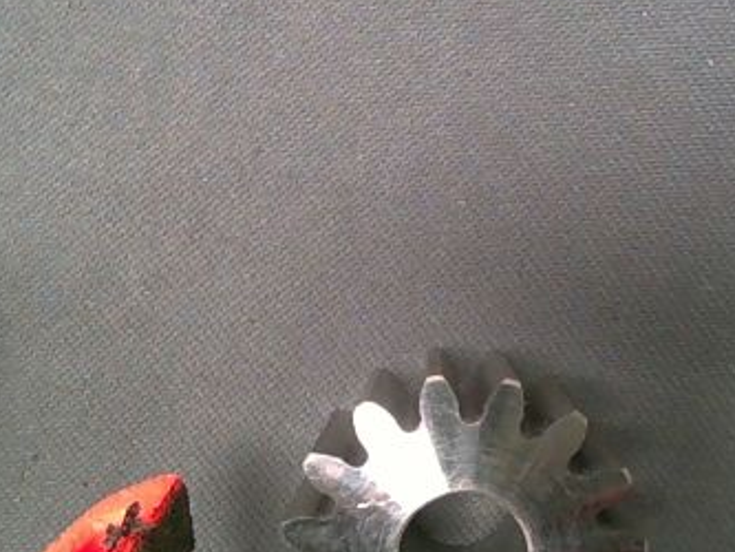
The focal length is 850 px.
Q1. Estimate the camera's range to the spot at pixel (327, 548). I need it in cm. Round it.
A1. 10 centimetres

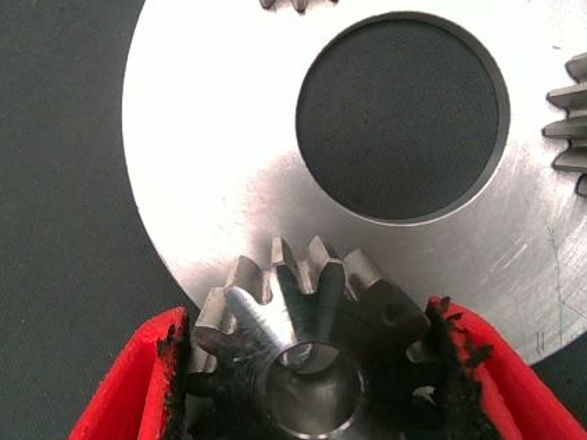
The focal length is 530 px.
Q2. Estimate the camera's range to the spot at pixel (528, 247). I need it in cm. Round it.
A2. 13 centimetres

